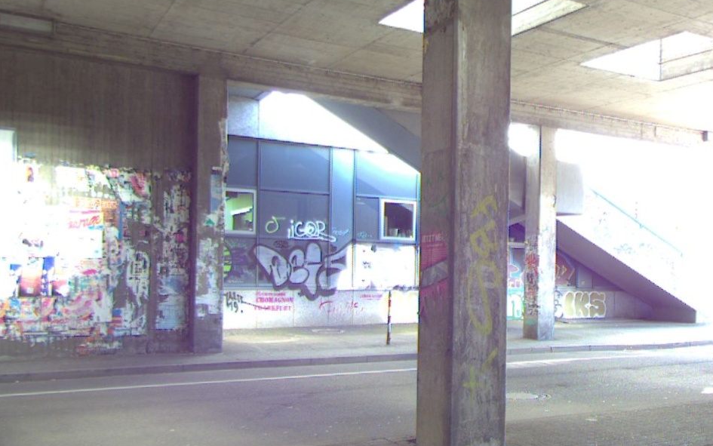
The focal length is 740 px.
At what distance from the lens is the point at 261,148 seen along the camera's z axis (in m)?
17.0

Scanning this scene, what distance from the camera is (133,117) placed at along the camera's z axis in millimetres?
12577

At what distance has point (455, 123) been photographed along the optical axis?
204 inches

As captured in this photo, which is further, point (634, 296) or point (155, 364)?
point (634, 296)

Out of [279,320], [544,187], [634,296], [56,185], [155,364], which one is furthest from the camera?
[634,296]

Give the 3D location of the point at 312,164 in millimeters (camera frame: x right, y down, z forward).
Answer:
(-953, -1285, 17467)

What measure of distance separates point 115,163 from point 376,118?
17.4 feet

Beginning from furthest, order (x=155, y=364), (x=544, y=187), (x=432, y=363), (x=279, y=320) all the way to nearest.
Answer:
(x=279, y=320) → (x=544, y=187) → (x=155, y=364) → (x=432, y=363)

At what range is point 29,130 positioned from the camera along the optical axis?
11.9 meters

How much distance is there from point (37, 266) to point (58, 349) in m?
1.26

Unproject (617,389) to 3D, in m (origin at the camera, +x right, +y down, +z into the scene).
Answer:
(3.10, 1.90, 8.45)

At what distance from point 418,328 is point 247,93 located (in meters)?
12.3

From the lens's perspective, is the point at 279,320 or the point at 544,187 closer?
the point at 544,187

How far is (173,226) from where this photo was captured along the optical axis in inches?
500

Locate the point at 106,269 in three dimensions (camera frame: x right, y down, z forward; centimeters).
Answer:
(-389, 73, 1230)

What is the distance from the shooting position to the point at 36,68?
39.4 feet

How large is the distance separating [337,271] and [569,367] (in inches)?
312

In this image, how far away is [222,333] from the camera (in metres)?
15.2

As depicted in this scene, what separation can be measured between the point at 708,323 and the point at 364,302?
357 inches

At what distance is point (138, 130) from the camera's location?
12.6 m

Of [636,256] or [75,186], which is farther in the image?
[636,256]

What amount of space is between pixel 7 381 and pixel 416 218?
6.72 metres

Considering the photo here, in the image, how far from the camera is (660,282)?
19.5m
